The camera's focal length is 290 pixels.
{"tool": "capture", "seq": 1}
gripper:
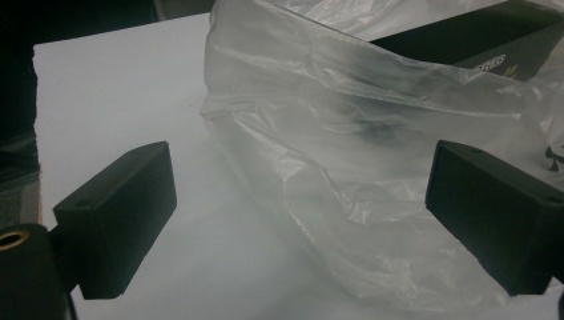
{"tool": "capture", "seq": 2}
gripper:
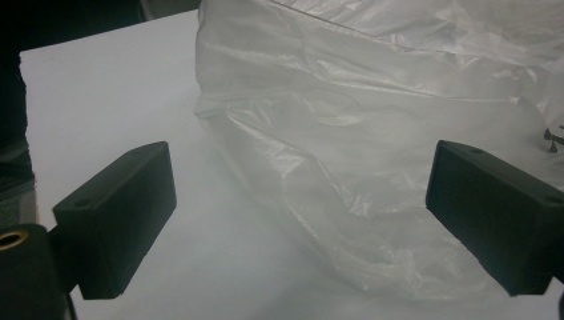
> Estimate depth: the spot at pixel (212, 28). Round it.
about 6 in
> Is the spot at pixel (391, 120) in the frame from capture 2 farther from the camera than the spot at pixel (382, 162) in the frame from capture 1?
no
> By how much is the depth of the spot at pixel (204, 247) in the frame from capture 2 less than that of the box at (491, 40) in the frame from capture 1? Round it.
2 in
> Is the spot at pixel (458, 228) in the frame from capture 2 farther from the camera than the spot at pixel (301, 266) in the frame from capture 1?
no
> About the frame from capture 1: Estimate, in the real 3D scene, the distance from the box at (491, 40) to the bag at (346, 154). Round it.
about 6 in
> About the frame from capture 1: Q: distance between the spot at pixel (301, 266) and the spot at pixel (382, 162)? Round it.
about 3 in
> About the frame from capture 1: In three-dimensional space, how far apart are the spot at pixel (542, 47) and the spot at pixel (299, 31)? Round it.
about 9 in
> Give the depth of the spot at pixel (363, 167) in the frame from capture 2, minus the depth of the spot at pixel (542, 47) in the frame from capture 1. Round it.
-2 in
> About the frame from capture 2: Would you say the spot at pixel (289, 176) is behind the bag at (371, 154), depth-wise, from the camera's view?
no
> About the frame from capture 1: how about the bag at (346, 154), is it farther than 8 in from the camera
no
